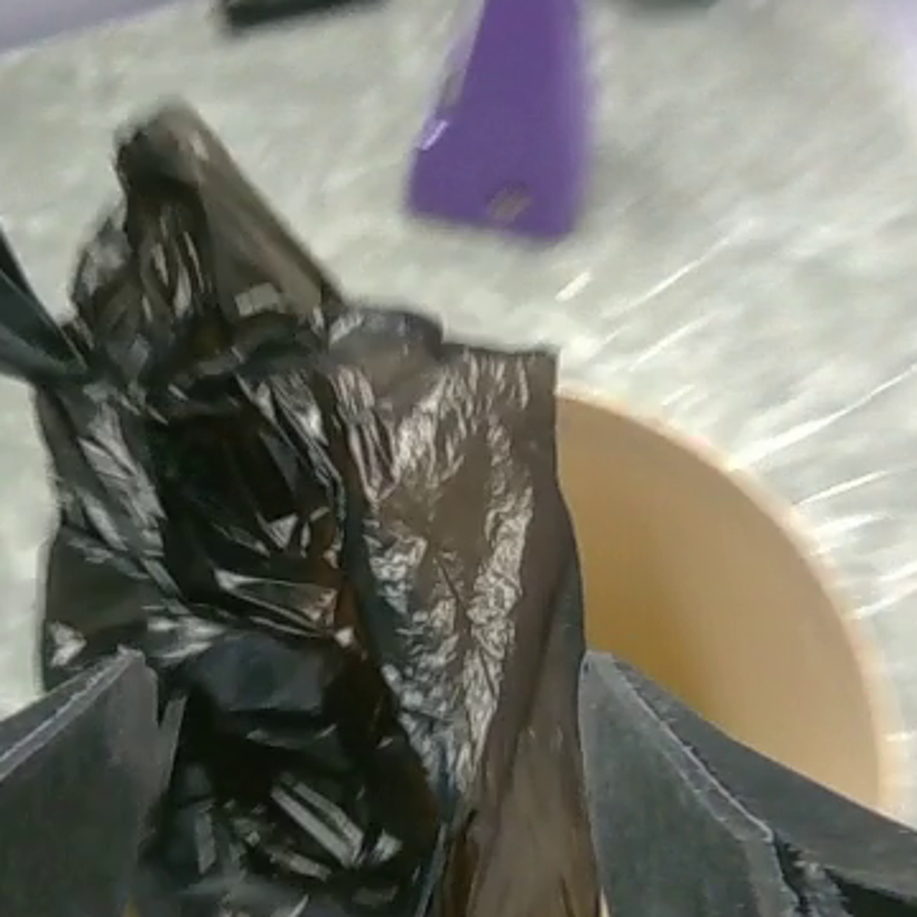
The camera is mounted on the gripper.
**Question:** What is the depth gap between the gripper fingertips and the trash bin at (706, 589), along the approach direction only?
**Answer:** Approximately 13.2 centimetres

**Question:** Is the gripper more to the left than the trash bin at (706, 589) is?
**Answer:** Yes

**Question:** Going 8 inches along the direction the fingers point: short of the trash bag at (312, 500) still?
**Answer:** No

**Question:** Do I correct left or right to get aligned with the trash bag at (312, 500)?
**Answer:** Left

